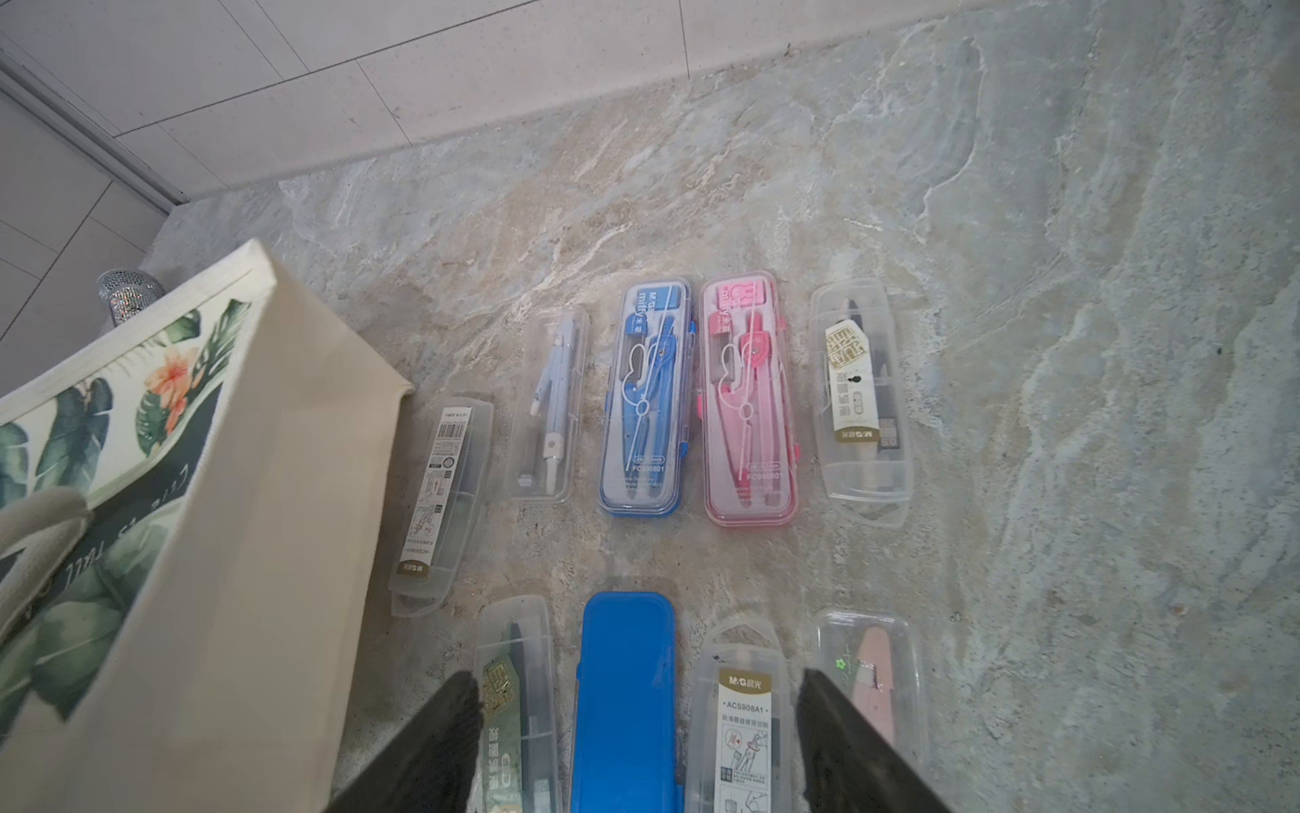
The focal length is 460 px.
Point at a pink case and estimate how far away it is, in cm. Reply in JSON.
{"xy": [751, 450], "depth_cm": 26.3}
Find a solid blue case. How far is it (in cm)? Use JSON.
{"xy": [625, 740], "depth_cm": 22.7}
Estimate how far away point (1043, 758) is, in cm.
19.0
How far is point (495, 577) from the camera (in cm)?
28.8
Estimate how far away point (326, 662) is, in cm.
23.4
